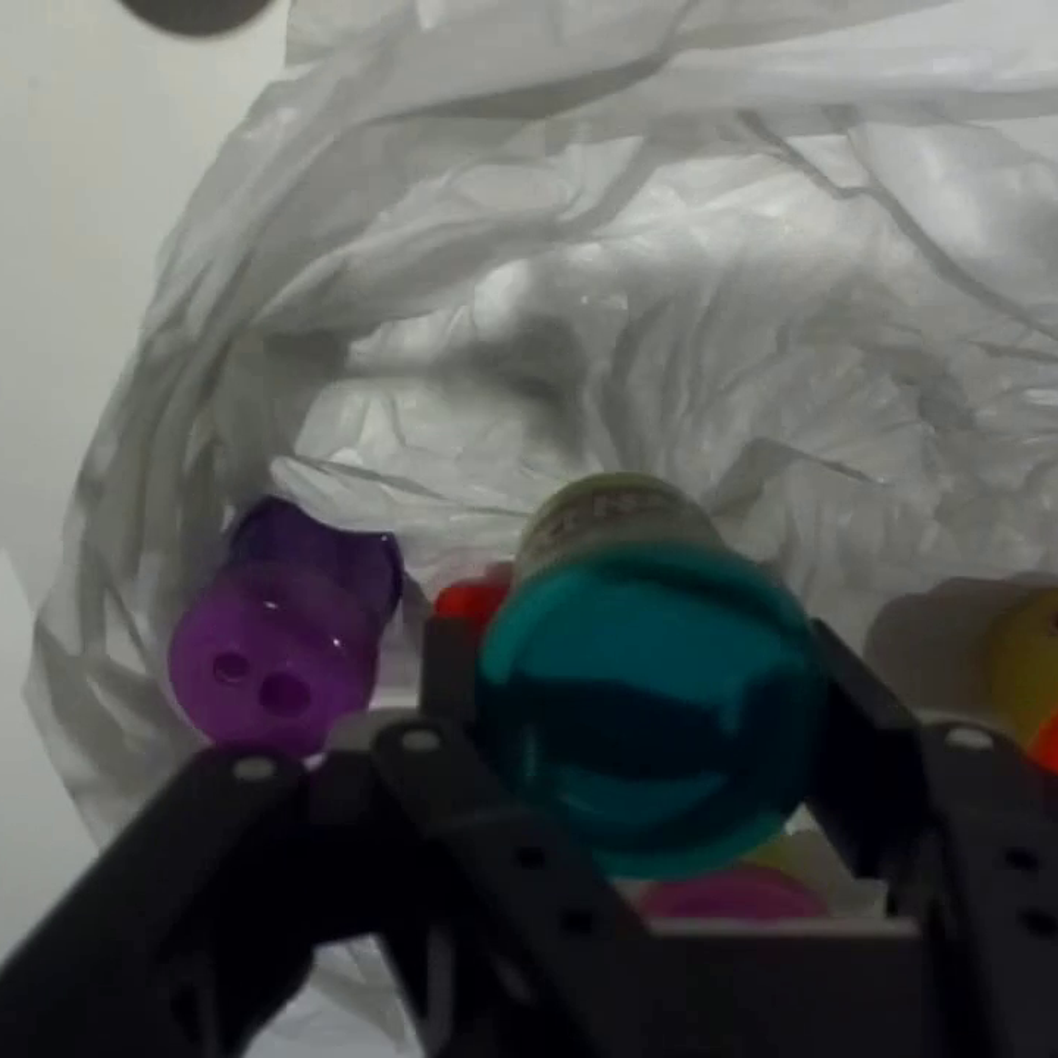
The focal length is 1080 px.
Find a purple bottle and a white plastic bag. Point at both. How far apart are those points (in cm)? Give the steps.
Purple bottle: pixel (274, 651), depth ≈ 22.6 cm
White plastic bag: pixel (848, 259), depth ≈ 22.7 cm
Difference across the image ≈ 14.6 cm
Depth difference = 22.7 − 22.6 = 0.1 cm
Distance = √(difference across the image² + depth difference²) = √(14.6² + 0.1²) = 14.6 cm
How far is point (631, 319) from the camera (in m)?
0.238
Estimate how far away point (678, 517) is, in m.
0.164
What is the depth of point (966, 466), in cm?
24.2
